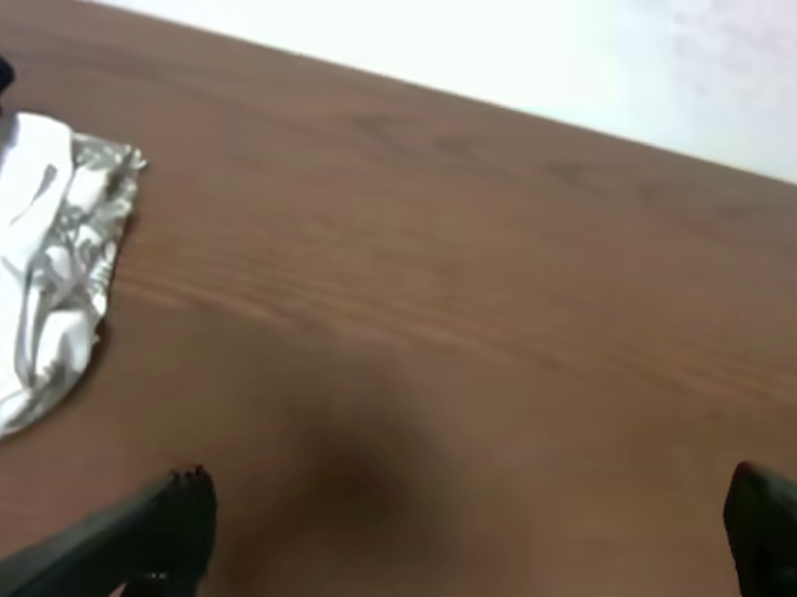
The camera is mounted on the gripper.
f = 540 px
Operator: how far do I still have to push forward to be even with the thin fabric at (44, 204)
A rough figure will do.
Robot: Something like 8in.
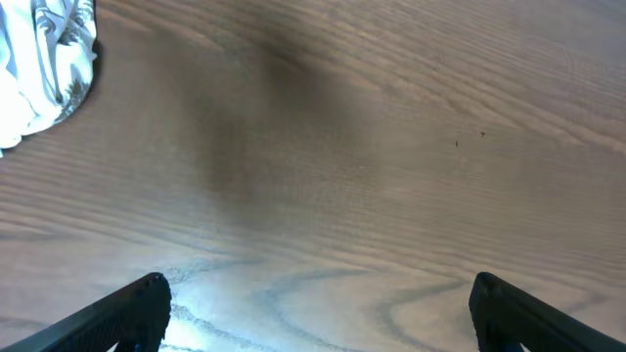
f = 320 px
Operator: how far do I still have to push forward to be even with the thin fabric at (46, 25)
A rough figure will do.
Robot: Something like 7in.
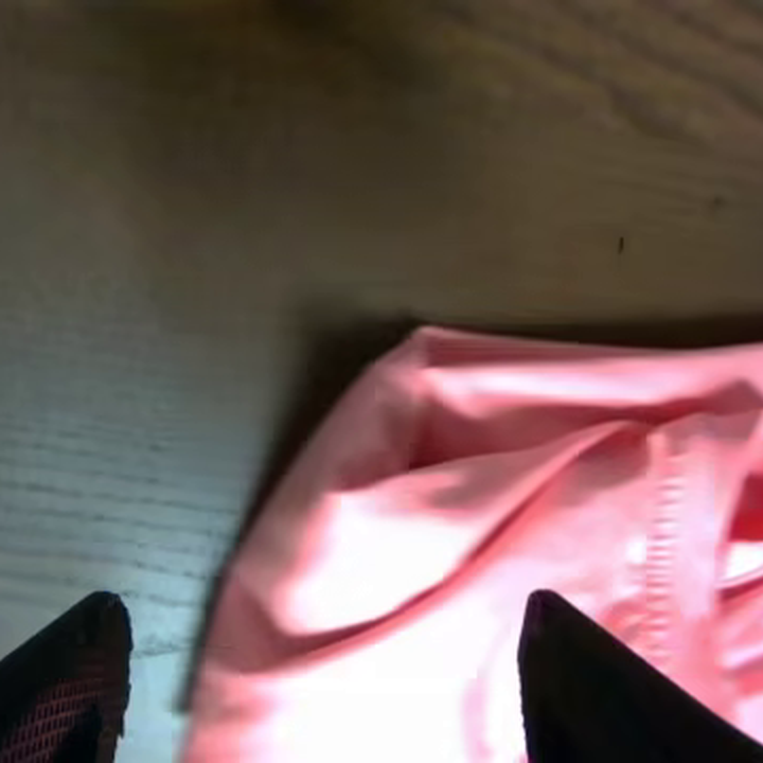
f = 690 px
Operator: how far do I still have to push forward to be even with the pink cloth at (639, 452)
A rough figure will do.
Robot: Something like 4in.
